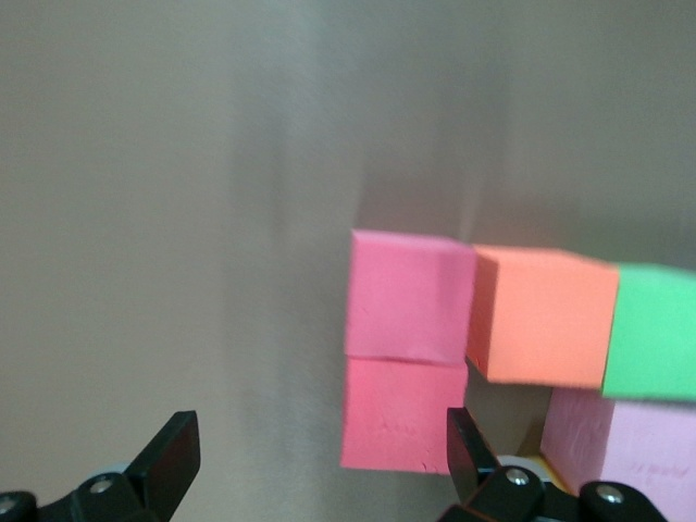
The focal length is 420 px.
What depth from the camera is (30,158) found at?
248 millimetres

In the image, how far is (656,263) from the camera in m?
0.26

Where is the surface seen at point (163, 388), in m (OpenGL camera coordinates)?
(-0.121, -0.082, -0.270)

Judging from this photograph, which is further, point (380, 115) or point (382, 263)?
point (380, 115)

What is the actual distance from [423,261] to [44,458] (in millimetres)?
282

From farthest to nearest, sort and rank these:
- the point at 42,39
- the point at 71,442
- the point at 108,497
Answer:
1. the point at 71,442
2. the point at 42,39
3. the point at 108,497

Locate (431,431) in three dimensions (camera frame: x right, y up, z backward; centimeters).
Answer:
(4.0, -8.4, -20.8)

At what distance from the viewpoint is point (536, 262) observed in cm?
21.2

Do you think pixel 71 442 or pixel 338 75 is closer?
pixel 338 75

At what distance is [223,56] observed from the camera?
24.1cm

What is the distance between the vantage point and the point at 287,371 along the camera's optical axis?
27.0 cm

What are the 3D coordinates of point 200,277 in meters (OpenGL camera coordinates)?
(-0.093, -0.009, -0.260)

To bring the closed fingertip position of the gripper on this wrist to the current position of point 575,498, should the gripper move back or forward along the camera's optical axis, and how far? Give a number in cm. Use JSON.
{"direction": "back", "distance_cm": 6.2}

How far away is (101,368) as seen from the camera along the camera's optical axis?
0.27 m

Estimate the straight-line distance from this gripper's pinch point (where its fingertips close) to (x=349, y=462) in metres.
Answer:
0.06

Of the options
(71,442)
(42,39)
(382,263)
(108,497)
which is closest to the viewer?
(108,497)

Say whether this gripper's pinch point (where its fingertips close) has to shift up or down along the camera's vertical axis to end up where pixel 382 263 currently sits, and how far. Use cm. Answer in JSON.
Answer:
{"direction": "up", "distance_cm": 5.9}

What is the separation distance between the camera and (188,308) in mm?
263

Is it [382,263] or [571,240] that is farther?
[571,240]

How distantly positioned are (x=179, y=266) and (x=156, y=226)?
28mm

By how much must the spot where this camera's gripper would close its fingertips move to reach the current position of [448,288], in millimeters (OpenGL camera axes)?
(58, 47, -38)

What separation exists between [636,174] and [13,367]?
40.8 centimetres

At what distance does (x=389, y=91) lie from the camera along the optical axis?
24.4 centimetres

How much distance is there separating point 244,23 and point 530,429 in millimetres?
309

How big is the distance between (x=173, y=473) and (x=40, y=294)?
19.9 centimetres

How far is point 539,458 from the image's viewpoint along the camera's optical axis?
279 millimetres

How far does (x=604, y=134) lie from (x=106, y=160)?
0.30 metres
